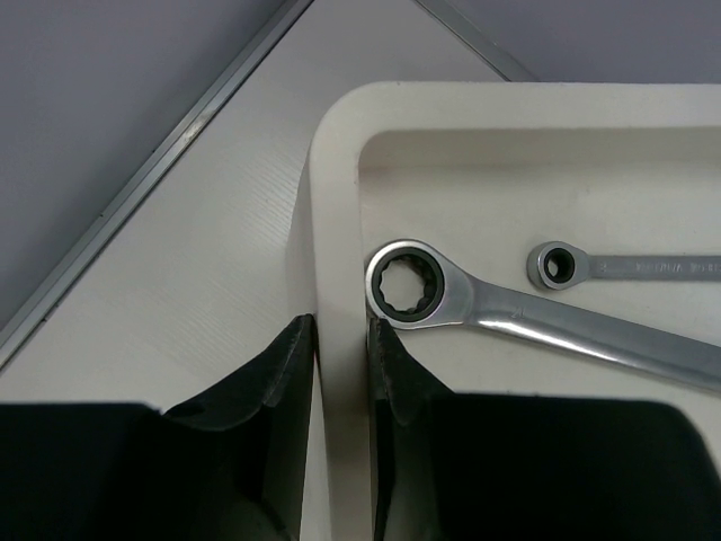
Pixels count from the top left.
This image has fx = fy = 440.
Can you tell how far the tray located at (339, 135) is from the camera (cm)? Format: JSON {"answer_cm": 13.0}
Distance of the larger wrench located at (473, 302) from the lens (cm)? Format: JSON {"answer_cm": 15.7}
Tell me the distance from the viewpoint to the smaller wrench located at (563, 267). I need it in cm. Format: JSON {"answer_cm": 16.7}
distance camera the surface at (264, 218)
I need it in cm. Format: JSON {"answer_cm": 39.3}
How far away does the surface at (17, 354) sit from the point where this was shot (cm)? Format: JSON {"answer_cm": 35.5}
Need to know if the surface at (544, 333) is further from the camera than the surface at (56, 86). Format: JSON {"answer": false}
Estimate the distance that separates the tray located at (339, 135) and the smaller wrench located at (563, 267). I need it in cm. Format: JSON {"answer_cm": 9.9}
